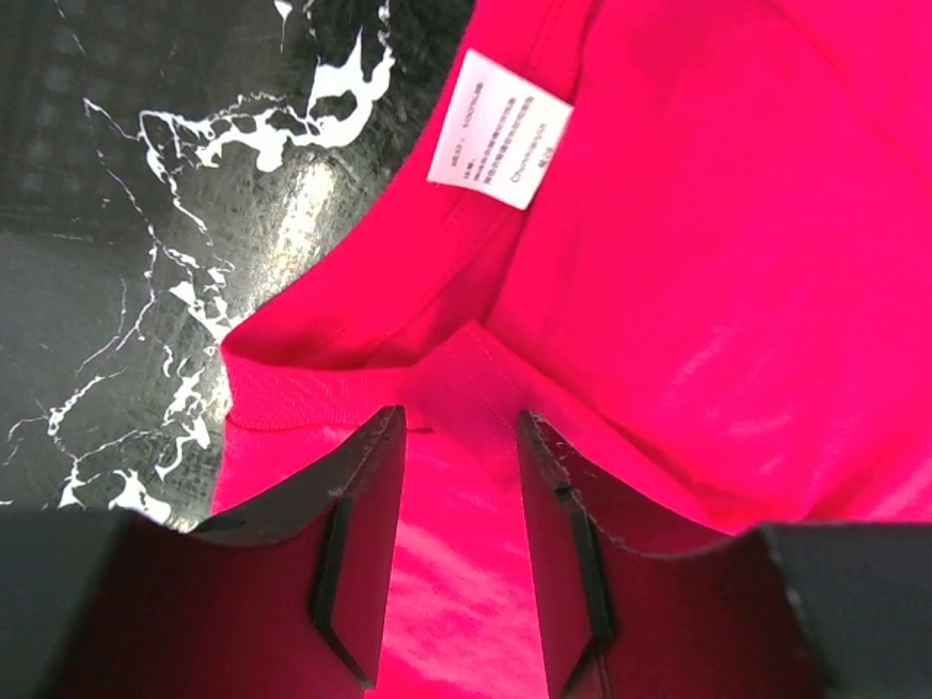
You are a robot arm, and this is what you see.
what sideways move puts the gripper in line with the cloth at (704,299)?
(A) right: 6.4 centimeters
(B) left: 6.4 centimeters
A
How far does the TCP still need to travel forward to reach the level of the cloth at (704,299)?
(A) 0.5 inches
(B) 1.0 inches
B
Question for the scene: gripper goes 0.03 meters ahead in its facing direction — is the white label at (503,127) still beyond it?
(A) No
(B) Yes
B
